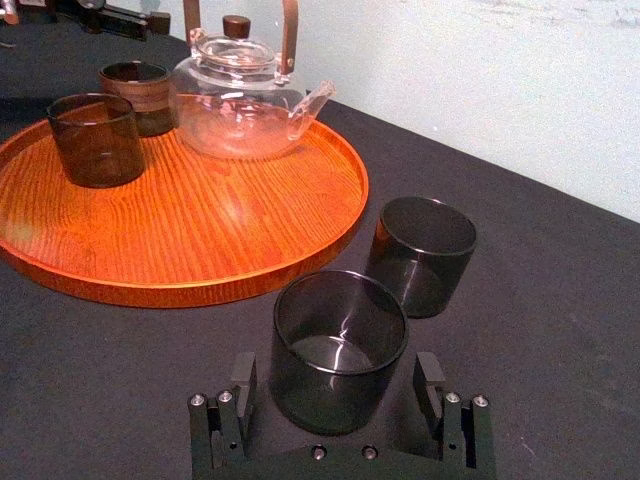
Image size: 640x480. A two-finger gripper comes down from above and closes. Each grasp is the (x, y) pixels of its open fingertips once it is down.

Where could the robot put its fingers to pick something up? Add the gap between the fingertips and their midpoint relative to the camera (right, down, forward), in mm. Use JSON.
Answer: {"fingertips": [[253, 330], [414, 371]], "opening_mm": 88, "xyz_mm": [6, 56, 209]}

